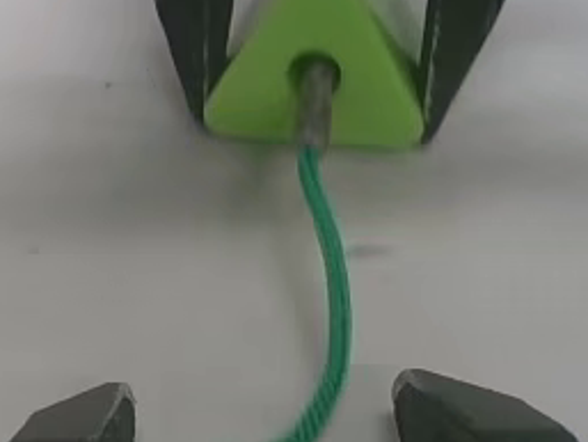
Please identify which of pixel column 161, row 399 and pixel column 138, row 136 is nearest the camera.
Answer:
pixel column 161, row 399
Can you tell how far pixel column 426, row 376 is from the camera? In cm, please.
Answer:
9.9
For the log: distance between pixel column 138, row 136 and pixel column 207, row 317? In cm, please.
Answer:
3.9
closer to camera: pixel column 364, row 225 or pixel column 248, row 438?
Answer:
pixel column 248, row 438
